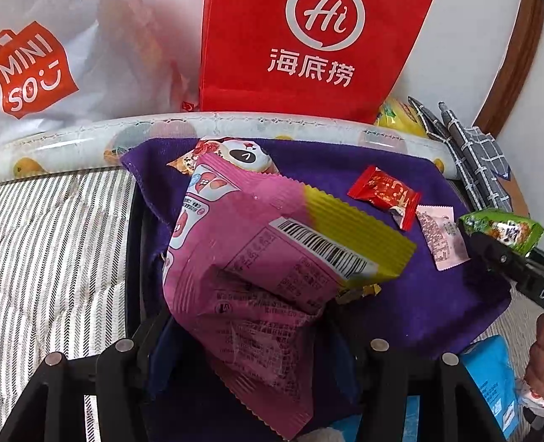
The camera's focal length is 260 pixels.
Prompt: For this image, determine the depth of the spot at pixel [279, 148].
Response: 8.7 inches

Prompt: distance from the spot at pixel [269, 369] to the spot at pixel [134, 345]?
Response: 1.9 inches

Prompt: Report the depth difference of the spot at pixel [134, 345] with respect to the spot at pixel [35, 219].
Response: -3.3 inches

